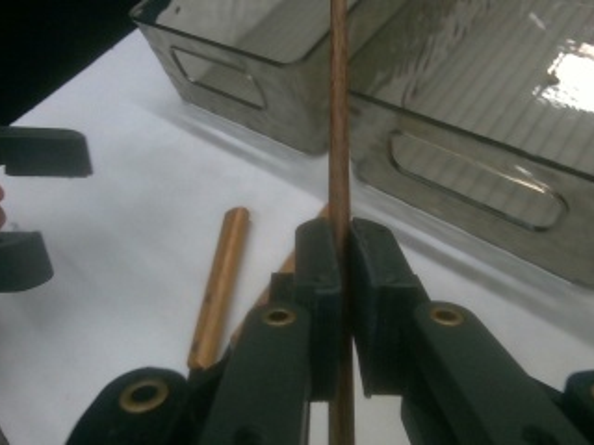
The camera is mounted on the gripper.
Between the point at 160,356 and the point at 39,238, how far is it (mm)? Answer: 105 mm
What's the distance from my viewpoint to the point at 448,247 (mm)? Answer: 222 mm
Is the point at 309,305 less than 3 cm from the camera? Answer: No
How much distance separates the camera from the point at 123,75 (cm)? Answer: 38.2 cm
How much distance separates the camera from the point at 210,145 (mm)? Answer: 305 mm
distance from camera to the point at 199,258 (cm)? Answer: 25.4 cm
